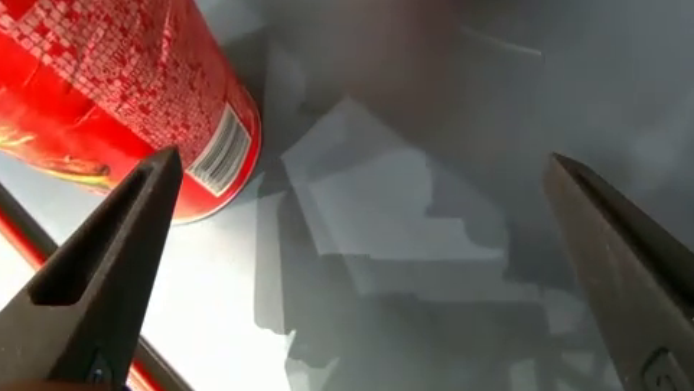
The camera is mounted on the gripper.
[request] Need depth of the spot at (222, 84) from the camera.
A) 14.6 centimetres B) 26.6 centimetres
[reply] A)
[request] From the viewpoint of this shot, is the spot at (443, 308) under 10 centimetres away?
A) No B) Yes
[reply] A)
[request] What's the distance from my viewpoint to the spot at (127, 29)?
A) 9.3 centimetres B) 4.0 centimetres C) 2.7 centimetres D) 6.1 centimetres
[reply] A)
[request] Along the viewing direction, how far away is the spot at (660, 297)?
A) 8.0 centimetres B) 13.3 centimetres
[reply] A)
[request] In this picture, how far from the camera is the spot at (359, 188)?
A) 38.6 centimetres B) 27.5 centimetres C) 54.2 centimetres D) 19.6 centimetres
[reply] D)
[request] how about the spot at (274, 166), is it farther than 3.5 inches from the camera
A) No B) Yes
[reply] B)
